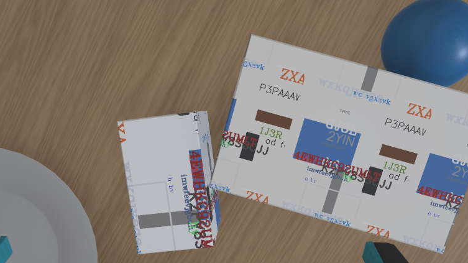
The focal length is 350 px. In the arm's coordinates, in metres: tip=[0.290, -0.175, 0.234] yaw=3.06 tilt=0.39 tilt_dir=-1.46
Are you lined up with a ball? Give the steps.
Ball: pixel (434, 41)
Where the gripper would land: (226, 164)
Gap right in the picture ≈ 0.118 m
Gap up in the picture ≈ 0.082 m
Picture right, in the arm's axes = (cos(yaw), sin(yaw)) = (cos(3.06), sin(3.06)) = (-0.997, 0.082)
Picture up, in the arm's axes = (-sin(yaw), cos(yaw)) = (-0.082, -0.997)
Move = gap right × picture right + gap up × picture up = 0.118 × (-0.997, 0.082) + 0.082 × (-0.082, -0.997) = (-0.124, -0.072) m
Goal = tip + move = (0.290, -0.175) + (-0.124, -0.072) = (0.166, -0.247) m
Length of the move = √((-0.124)² + (-0.072)²) = 0.143 m
Lined up (within 0.02 m)? 0.143 ≥ 0.02, so no
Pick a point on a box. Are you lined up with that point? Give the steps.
Box: pixel (170, 181)
Where the gripper would land: (226, 164)
Gap right in the picture ≈ -0.030 m
Gap up in the picture ≈ -0.002 m
Picture right, in the arm's axes = (cos(yaw), sin(yaw)) = (cos(3.06), sin(3.06)) = (-0.997, 0.082)
Picture up, in the arm's axes = (-sin(yaw), cos(yaw)) = (-0.082, -0.997)
Move = gap right × picture right + gap up × picture up = -0.030 × (-0.997, 0.082) + (-0.002) × (-0.082, -0.997) = (0.030, 0.000) m
Goal = tip + move = (0.290, -0.175) + (0.030, 0.000) = (0.320, -0.175) m
Length of the move = √(0.030² + 0.000²) = 0.030 m
Lined up (within 0.02 m)? 0.030 ≥ 0.02, so no
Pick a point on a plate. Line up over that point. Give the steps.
Plate: pixel (30, 226)
Where the gripper would land: (226, 164)
Gap right in the picture ≈ -0.152 m
Gap up in the picture ≈ -0.054 m
Picture right, in the arm's axes = (cos(yaw), sin(yaw)) = (cos(3.06), sin(3.06)) = (-0.997, 0.082)
Picture up, in the arm's axes = (-sin(yaw), cos(yaw)) = (-0.082, -0.997)
Move = gap right × picture right + gap up × picture up = -0.152 × (-0.997, 0.082) + (-0.054) × (-0.082, -0.997) = (0.156, 0.041) m
Goal = tip + move = (0.290, -0.175) + (0.156, 0.041) = (0.446, -0.134) m
Length of the move = √(0.156² + 0.041²) = 0.161 m
Lined up already (within 0.02 m)? 0.161 ≥ 0.02, so no
